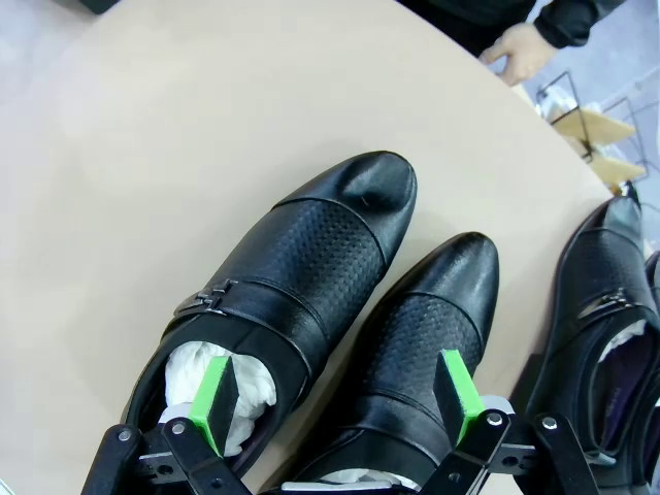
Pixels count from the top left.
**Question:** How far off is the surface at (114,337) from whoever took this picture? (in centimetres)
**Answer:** 23.2

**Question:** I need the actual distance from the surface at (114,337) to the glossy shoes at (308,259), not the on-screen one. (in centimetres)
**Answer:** 15.6

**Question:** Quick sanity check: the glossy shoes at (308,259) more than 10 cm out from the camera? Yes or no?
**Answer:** Yes

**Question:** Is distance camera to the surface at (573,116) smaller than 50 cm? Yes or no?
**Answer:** No

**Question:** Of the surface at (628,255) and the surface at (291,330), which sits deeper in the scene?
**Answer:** surface at (628,255)

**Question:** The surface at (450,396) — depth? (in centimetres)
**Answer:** 11.1

